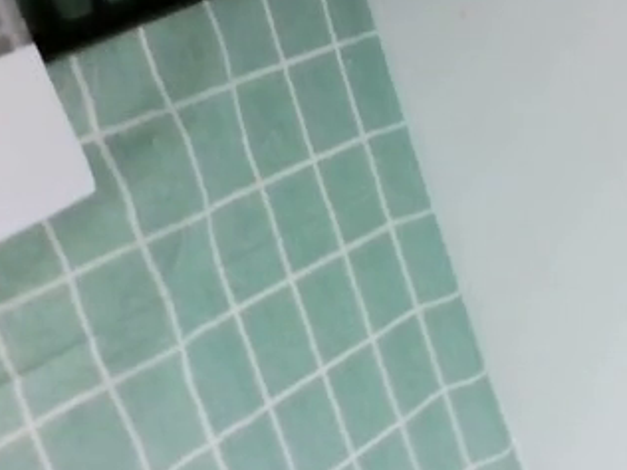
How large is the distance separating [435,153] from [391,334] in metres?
0.098

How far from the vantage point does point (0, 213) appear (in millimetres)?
348

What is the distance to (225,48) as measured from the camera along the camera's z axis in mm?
556

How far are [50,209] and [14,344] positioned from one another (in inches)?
4.88

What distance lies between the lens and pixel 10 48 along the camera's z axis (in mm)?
355

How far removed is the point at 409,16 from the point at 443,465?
0.237 m

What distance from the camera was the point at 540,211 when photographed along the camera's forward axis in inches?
23.72

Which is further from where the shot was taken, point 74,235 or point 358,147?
point 358,147

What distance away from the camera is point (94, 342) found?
0.492 metres

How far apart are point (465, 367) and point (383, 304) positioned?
2.85 inches

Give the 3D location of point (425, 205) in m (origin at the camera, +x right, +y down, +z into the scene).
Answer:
(0.060, -0.016, 0.644)

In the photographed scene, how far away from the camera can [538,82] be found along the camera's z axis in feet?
1.888

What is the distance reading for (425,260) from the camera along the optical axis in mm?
642

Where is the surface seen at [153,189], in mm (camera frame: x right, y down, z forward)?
(-69, -20, 520)

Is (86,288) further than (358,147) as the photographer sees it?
No

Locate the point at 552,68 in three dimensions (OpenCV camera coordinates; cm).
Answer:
(11.2, -7.8, 56.7)

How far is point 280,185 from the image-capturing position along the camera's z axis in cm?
57.4

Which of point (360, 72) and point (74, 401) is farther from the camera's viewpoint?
point (360, 72)

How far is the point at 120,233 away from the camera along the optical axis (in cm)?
50.5

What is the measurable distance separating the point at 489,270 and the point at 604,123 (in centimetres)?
11.4

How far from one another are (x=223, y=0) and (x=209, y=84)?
0.133 feet
